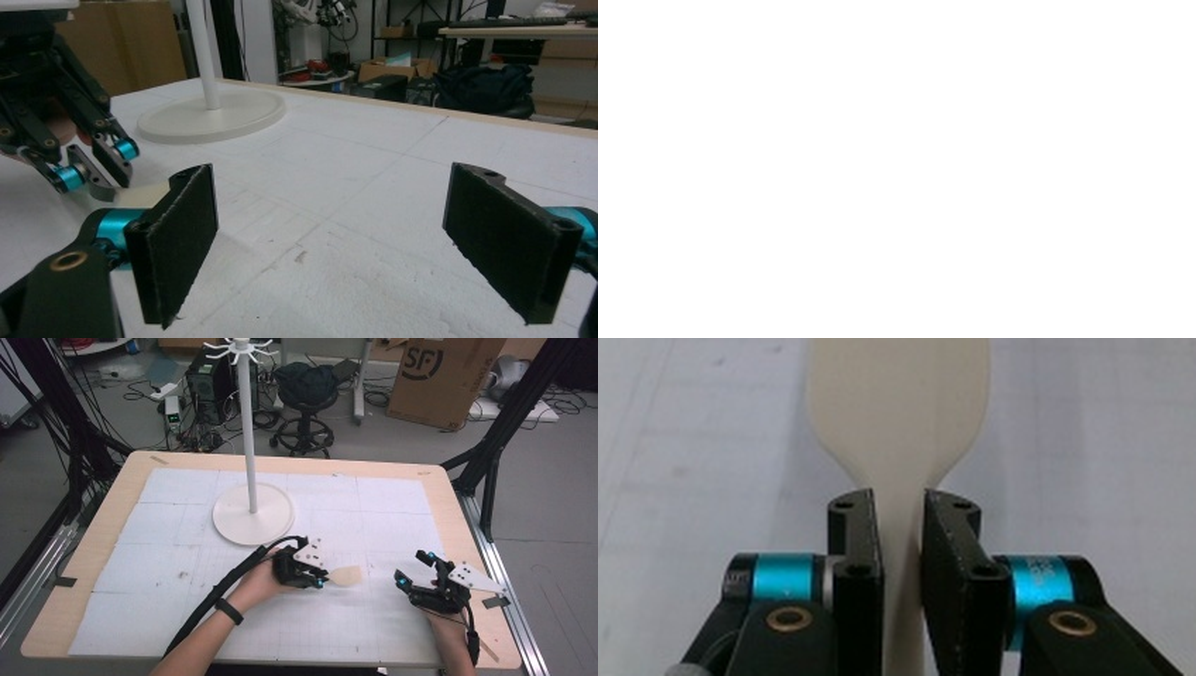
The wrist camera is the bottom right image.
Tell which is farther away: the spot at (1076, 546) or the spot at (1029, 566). the spot at (1076, 546)
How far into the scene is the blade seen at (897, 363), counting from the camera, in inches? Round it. 4 inches
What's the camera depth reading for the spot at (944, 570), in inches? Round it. 3 inches
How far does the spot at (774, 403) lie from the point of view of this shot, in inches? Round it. 7 inches
